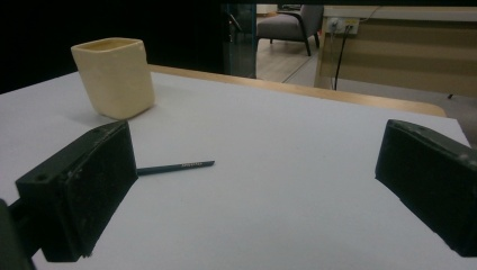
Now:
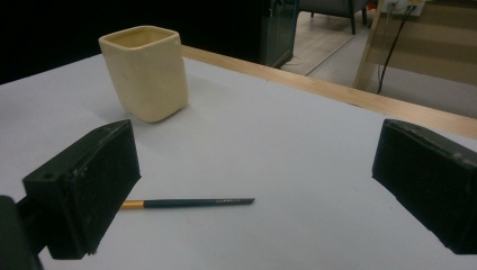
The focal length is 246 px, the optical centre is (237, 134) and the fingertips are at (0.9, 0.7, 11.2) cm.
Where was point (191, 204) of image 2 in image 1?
[161, 170]
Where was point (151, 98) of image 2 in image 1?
[121, 96]
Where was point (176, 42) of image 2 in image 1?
[140, 47]
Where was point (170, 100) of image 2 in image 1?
[138, 99]
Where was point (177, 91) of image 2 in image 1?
[144, 91]
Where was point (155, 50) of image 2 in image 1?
[123, 52]
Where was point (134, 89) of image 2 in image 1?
[105, 88]
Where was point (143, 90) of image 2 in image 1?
[113, 88]
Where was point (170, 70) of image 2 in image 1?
[137, 71]
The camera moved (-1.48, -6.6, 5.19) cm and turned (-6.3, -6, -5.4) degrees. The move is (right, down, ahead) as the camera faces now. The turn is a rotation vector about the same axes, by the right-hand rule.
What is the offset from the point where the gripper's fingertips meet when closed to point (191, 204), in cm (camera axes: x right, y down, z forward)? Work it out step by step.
In image 1: (161, 170)
Lens distortion: small
Corrected for the turn = (161, 170) rotated by (6.3, 6, 5.4) degrees = (187, 136)
Parallax in y = 136 - 204 = -68 px
Pixels from centre = 136 - 134 = 2 px
Depth = (focal length · move down - pixels from centre · move ahead) / parallax = (246 · (-6.6) - 2 · 5.19) / (-68) = (-1623.6 - 10.38) / (-68) = -1633.98 / (-68) = 24.0 cm
Right of the camera = (x - centre x) · depth / focal length = (191 - 237) · 24.0 / 246 = -4.5 cm
Down from the camera = (y - centre y) · depth / focal length = (204 - 134) · 24.0 / 246 = 6.8 cm
Offset = (right, down, depth) - fingertips = (-4.5, 6.8, 24.0) - (0.9, 0.7, 11.2) = (-5.4, 6.1, 12.8) cm
Between the fingers? no
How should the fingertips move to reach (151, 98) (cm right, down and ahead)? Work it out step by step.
In image 1: (121, 96)
Lens distortion: small
Corrected for the turn = (121, 96) rotated by (6.3, 6, 5.4) degrees = (154, 60)
Parallax in y = 60 - 98 = -38 px
Pixels from centre = 60 - 134 = -74 px
Depth = (focal length · move down - pixels from centre · move ahead) / parallax = (246 · (-6.6) - (-74) · 5.19) / (-38) = (-1623.6 - (-384.06)) / (-38) = -1239.54 / (-38) = 32.6 cm
Right of the camera ≈ -11.6 cm
Down from the camera ≈ -4.9 cm
Offset = (right, down, depth) - fingertips = (-11.6, -4.9, 32.6) - (0.9, 0.7, 11.2) = (-12.5, -5.6, 21.4) cm
Between the fingers? no
